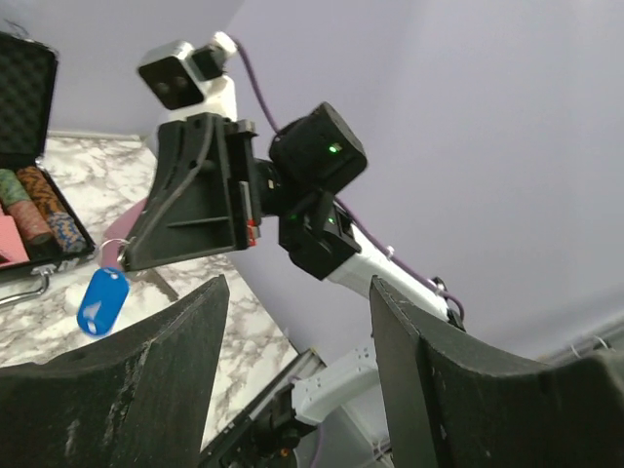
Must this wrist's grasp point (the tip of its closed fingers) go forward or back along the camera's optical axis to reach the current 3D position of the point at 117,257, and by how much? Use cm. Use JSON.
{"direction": "forward", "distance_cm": 6.7}

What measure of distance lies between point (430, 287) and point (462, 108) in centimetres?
44.3

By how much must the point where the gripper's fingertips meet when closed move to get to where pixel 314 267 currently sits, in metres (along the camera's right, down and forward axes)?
(0.006, 0.011, 0.242)

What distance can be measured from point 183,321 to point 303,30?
912 millimetres

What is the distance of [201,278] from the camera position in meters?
0.89

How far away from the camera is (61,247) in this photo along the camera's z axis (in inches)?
25.35

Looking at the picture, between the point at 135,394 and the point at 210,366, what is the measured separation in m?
0.05

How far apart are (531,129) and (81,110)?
951mm

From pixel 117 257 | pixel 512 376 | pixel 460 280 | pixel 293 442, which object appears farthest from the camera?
pixel 460 280

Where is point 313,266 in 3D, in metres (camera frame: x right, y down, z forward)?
(-0.001, 0.028, 0.390)

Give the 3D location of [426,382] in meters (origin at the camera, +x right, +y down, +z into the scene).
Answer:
(0.022, 0.029, 0.076)

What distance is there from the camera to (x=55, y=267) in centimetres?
61.1

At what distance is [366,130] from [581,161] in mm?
419

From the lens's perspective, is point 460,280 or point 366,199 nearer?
point 460,280

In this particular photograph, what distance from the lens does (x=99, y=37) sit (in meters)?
0.73

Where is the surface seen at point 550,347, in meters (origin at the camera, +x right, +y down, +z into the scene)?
(0.482, 0.222, 0.772)

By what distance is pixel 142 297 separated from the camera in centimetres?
73.6

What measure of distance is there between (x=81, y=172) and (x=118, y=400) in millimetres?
904

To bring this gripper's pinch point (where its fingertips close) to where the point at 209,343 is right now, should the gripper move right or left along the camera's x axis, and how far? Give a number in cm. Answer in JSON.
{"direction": "left", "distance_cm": 2.7}

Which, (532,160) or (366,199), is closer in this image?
(532,160)

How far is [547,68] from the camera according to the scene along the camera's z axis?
0.69 m

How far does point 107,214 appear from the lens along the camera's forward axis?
0.80m

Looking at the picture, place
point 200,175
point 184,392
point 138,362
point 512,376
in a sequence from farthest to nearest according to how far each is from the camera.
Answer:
point 200,175
point 184,392
point 138,362
point 512,376

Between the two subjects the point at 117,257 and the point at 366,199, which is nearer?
the point at 117,257

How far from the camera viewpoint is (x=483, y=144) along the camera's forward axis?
759 millimetres

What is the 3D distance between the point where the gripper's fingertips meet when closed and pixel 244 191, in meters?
0.15

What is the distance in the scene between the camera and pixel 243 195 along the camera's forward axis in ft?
0.92
